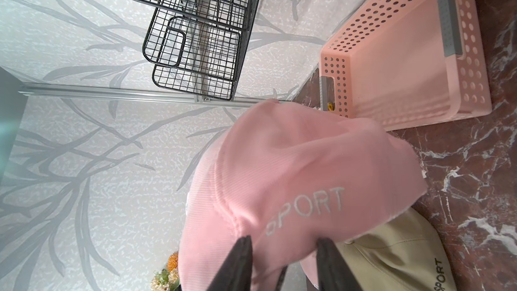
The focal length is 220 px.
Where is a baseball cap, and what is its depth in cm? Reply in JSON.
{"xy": [396, 260], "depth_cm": 31.0}
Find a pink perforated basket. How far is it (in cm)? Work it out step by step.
Location: (392, 74)
Edges: (322, 49), (478, 24)
Size in pixels = sqrt((478 - 322)^2 + (49 - 24)^2) = 158 px
Actual size: about 28.9 cm
Distance = focal length * actual size / size in pixels = 220 * 28.9 / 158 = 40.2 cm
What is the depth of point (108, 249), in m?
0.676
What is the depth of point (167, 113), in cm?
85.7
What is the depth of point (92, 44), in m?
0.605
